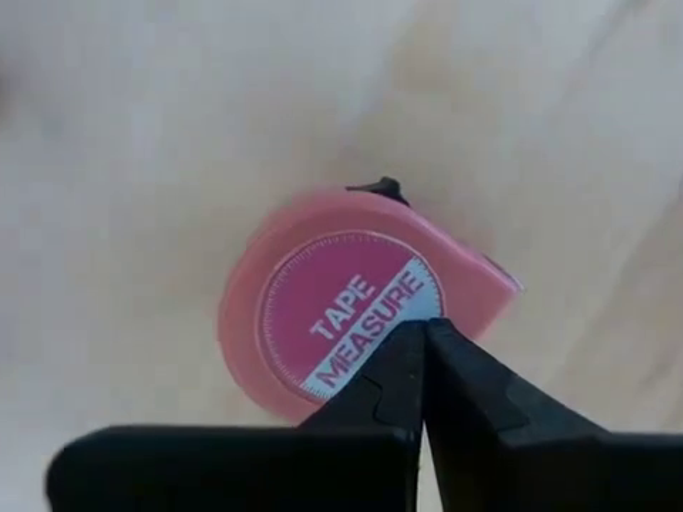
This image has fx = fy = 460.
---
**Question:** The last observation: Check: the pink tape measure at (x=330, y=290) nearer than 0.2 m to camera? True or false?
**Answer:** True

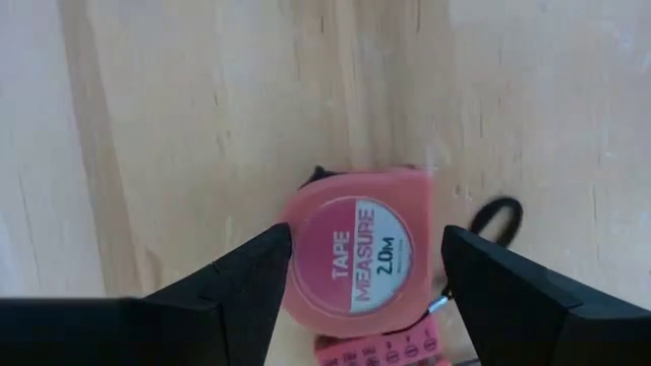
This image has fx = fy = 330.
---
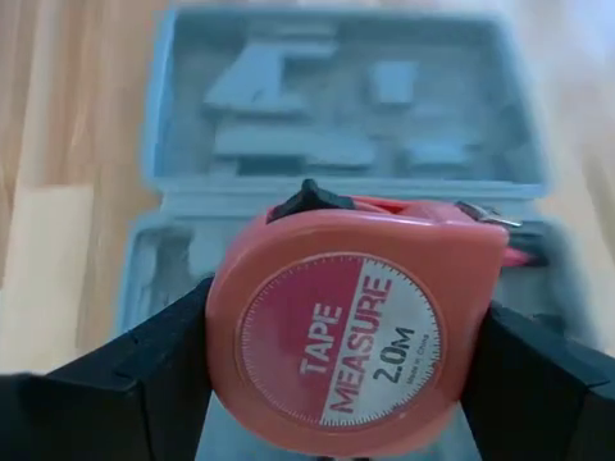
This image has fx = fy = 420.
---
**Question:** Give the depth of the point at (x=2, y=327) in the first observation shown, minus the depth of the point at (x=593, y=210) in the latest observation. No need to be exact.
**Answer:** -0.13 m

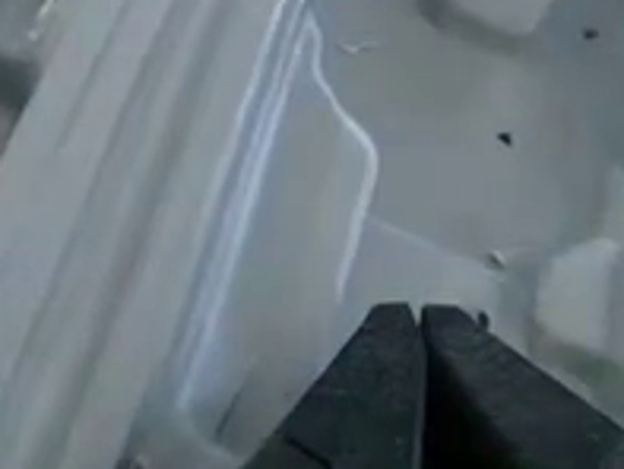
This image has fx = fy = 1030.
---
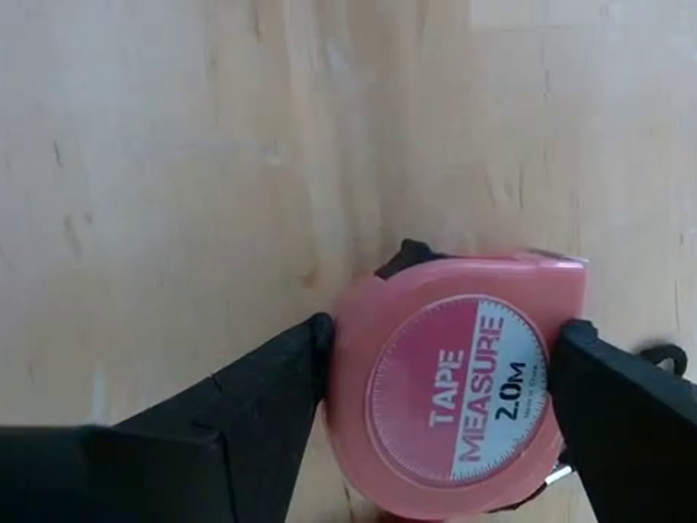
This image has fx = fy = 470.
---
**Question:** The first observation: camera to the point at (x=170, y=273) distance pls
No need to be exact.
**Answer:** 0.12 m

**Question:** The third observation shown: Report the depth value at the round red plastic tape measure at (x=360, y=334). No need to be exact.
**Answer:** 0.09 m

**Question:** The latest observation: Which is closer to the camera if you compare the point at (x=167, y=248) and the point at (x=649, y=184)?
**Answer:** The point at (x=167, y=248)

